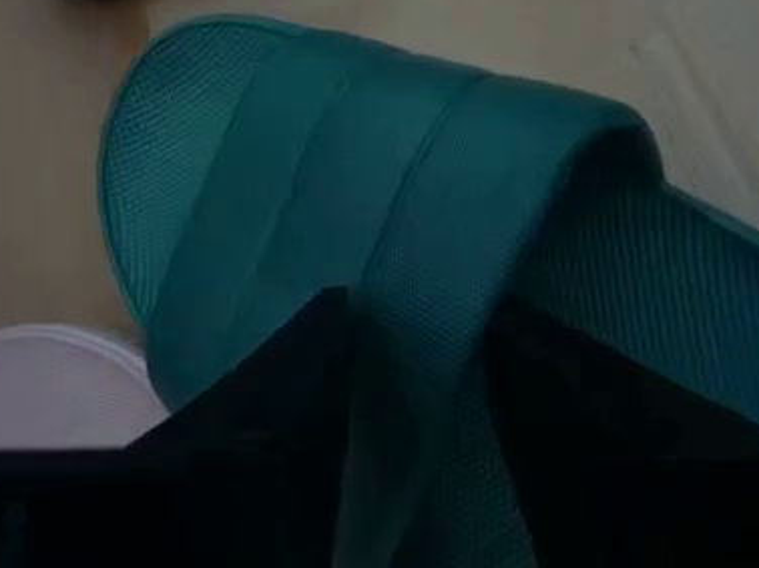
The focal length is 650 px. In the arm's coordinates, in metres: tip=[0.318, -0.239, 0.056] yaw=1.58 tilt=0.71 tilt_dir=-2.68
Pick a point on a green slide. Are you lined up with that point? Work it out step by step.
Green slide: pixel (326, 159)
Where the gripper would land, going straight down: (420, 326)
Error right in the image ≈ -0.012 m
Error up in the image ≈ 0.027 m
Image right, in the arm's axes = (cos(yaw), sin(yaw)) = (cos(1.58), sin(1.58)) = (-0.009, 1.000)
Image up, in the arm's axes = (-sin(yaw), cos(yaw)) = (-1.000, -0.009)
Move = error right × image right + error up × image up = -0.012 × (-0.009, 1.000) + 0.027 × (-1.000, -0.009) = (-0.027, -0.012) m
New position = tip + move = (0.318, -0.239) + (-0.027, -0.012) = (0.291, -0.251) m
Distance to move = √((-0.027)² + (-0.012)²) = 0.030 m
Lined up (within 0.02 m)? 0.030 ≥ 0.02, so no
